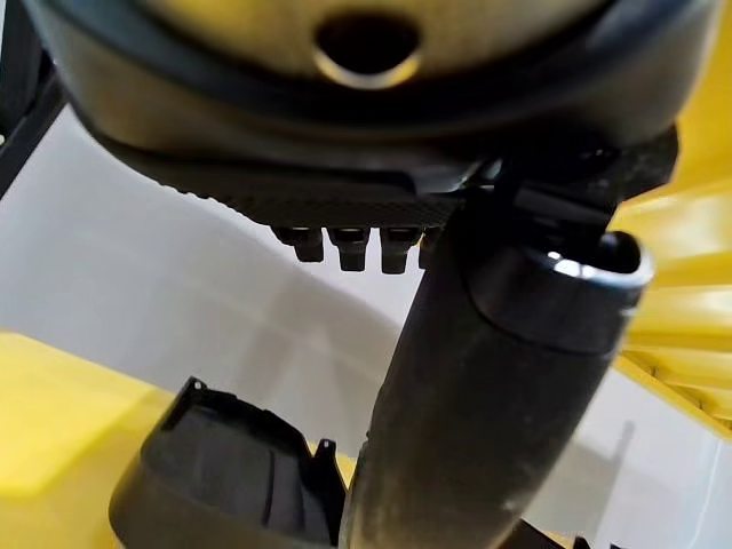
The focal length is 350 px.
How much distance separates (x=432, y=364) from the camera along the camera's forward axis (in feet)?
0.23

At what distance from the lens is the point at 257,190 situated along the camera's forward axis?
6.8 centimetres

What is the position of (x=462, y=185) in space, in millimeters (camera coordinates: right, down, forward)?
(15, -19, 65)

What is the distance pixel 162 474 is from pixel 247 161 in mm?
151

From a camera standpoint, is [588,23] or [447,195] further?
[447,195]

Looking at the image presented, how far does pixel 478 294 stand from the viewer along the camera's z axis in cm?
6.0

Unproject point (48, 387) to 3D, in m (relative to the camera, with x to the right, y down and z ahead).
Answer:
(-0.176, 0.052, 0.181)

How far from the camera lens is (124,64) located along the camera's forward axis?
4.6cm

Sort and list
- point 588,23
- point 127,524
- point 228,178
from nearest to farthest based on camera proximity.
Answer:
point 588,23 < point 228,178 < point 127,524

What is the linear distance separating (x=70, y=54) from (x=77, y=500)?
154mm

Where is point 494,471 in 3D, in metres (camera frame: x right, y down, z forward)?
(0.021, 0.035, 0.066)

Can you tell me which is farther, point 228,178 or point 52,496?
point 52,496

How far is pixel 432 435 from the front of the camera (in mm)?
69

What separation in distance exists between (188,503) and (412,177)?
0.16 meters

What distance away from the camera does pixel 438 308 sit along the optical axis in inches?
2.61

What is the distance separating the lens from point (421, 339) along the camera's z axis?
2.79 inches

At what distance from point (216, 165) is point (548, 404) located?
73 millimetres

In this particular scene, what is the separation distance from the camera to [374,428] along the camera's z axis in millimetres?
86

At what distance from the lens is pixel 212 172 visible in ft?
0.21

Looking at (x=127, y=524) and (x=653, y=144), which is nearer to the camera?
(x=653, y=144)

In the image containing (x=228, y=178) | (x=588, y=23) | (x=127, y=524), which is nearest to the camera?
(x=588, y=23)

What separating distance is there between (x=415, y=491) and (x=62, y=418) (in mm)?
182

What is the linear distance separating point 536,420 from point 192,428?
0.19 m
